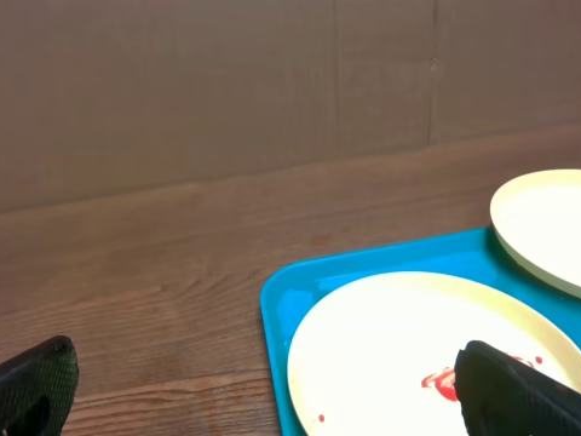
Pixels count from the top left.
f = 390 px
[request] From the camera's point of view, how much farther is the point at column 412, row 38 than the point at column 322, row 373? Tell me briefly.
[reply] Approximately 0.290 m.
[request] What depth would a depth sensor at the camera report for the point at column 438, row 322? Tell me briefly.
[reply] Roughly 0.308 m from the viewpoint.
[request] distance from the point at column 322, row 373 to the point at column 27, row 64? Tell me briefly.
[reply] Roughly 0.532 m.
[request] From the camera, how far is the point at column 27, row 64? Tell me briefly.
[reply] 0.497 m.
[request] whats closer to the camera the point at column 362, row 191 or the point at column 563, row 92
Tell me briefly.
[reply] That would be the point at column 362, row 191.
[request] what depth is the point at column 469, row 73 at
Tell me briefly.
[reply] The point at column 469, row 73 sits about 0.605 m away.
